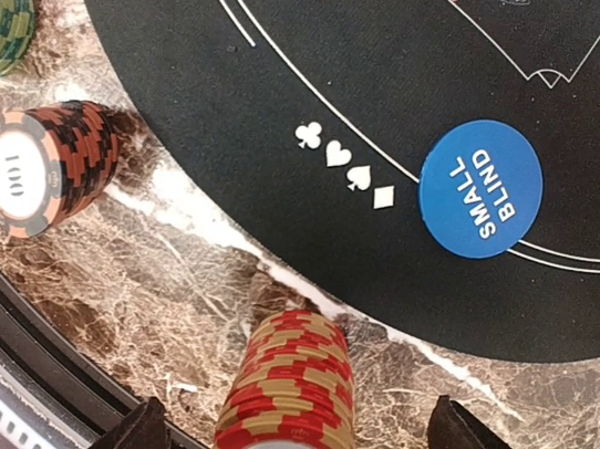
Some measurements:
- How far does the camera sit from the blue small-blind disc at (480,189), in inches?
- 4.7 inches
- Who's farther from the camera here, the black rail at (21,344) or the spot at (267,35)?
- The black rail at (21,344)
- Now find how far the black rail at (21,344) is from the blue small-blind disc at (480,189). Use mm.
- 221 millimetres
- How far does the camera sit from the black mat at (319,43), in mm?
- 114 millimetres
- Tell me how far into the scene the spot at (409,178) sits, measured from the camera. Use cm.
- 12.4 centimetres
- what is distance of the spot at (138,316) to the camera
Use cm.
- 14.4 centimetres
